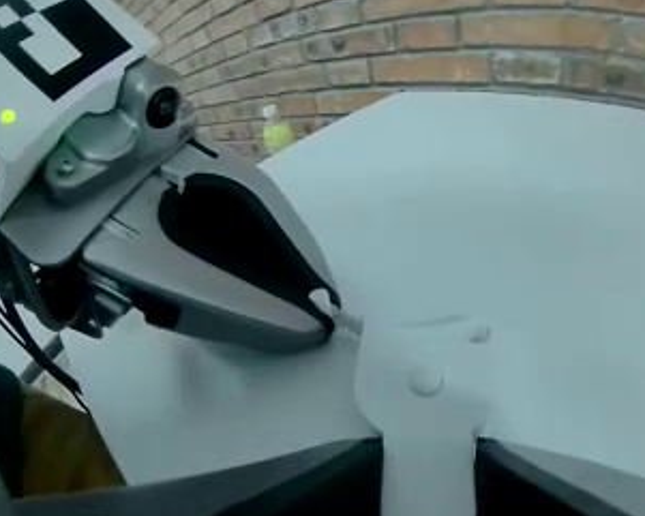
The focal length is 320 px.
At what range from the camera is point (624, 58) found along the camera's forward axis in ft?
0.894

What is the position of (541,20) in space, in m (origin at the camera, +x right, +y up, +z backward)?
(0.273, 0.350, -0.331)

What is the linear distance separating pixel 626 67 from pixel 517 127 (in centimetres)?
21.1

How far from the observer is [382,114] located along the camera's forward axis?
0.455m

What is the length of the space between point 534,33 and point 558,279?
0.432 m

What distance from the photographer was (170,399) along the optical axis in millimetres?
169

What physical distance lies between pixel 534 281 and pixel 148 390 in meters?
0.224

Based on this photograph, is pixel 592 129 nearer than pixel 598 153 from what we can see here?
No

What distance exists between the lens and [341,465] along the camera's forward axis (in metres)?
0.078

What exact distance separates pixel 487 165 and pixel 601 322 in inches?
7.25

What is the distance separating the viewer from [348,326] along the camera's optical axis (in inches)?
6.41

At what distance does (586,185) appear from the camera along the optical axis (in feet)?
0.633

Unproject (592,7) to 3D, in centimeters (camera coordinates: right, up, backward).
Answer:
(31.7, 35.1, -27.1)

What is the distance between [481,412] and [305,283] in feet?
0.323

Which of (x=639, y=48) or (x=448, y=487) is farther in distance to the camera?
(x=639, y=48)

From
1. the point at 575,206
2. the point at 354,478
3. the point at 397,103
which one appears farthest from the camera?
the point at 397,103

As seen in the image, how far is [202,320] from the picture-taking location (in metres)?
0.132

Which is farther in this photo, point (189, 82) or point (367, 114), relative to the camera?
point (189, 82)

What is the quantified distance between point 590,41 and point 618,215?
0.341 meters

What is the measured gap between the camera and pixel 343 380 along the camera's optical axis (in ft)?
0.465

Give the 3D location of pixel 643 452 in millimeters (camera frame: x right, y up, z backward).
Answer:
(108, -71, -64)

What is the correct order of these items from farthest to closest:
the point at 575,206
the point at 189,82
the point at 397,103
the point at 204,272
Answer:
the point at 189,82
the point at 397,103
the point at 575,206
the point at 204,272

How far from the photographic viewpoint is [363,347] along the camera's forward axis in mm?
122
